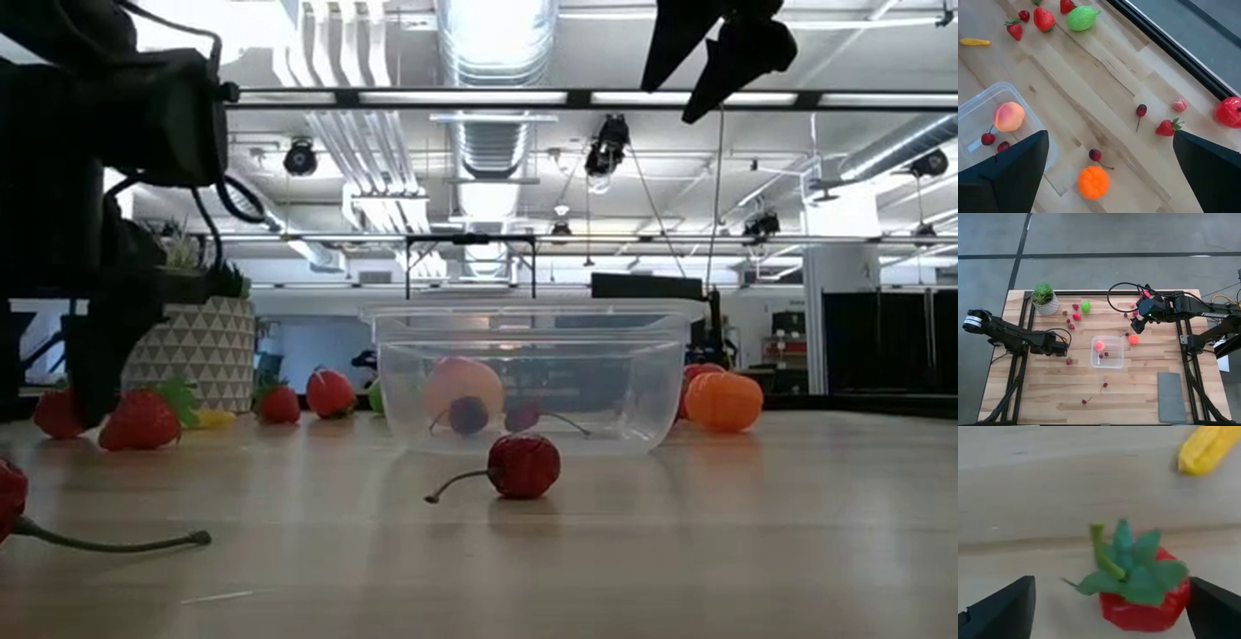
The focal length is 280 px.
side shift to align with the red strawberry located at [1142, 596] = 0.009 m right
